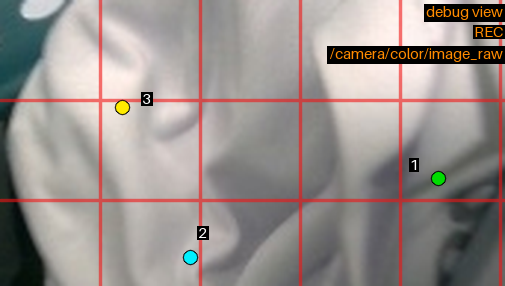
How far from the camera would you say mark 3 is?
Approx. 3.6 inches.
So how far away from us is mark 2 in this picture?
Approx. 3.4 inches.
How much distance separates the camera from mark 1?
Approx. 2.6 inches.
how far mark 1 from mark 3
Approx. 1.8 inches.
